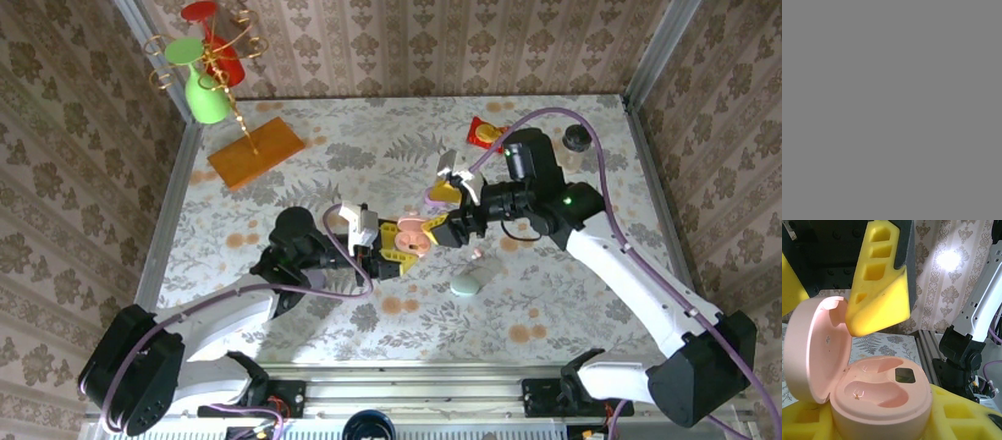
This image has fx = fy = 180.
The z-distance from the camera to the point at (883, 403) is 6.5 centimeters.
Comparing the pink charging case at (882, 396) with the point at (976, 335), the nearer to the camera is the pink charging case at (882, 396).
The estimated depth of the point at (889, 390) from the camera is 6.9 centimeters.
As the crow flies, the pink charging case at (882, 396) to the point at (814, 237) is 13.9 centimeters.
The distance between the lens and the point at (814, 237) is 14.1 centimeters.
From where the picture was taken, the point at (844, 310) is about 9.1 centimeters away.
